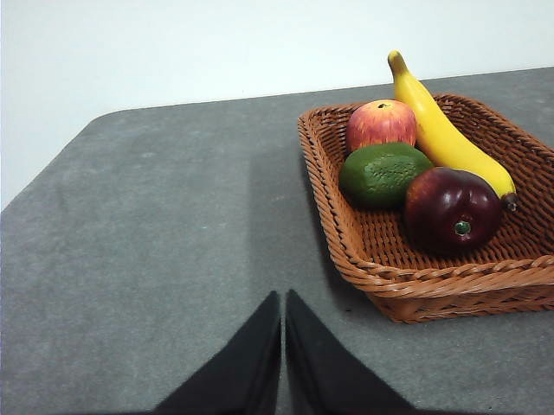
<question>So is the brown wicker basket located at (433,280) further from the camera than 3 in, would you say? True or false?</question>
<answer>True.</answer>
<question>which of the dark green oval fruit located at (383,175) and the dark maroon plum located at (452,209) does the camera see from farther away</question>
<answer>The dark green oval fruit.</answer>
<question>Given the red apple located at (381,124) and the point at (506,115), return the one closer to the camera.</question>
<answer>The red apple located at (381,124).</answer>
<question>camera to the banana located at (446,133) distance pls</question>
<answer>Roughly 14.5 in.</answer>
<question>distance from camera to the point at (6,278)?</question>
<answer>Roughly 12.7 in.</answer>
